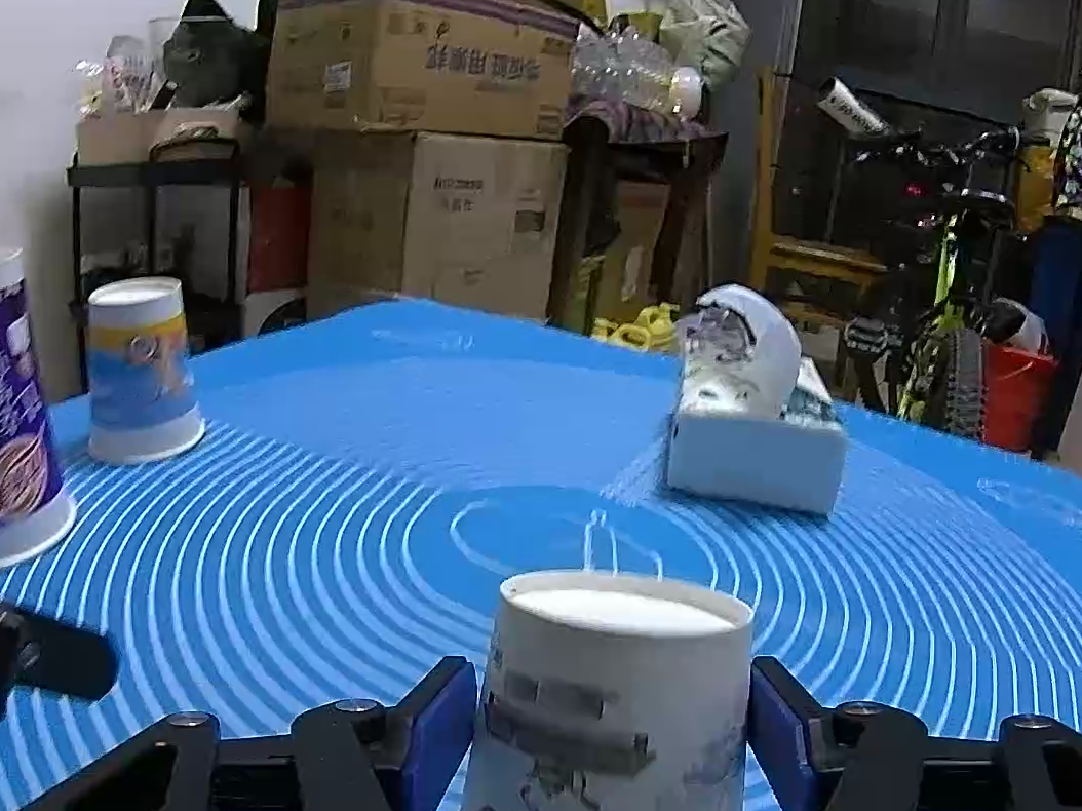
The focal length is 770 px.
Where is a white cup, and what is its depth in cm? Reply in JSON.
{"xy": [606, 771], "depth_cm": 10.7}
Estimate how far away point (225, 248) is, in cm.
114.6
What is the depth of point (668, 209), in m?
1.879
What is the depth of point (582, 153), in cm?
135.5
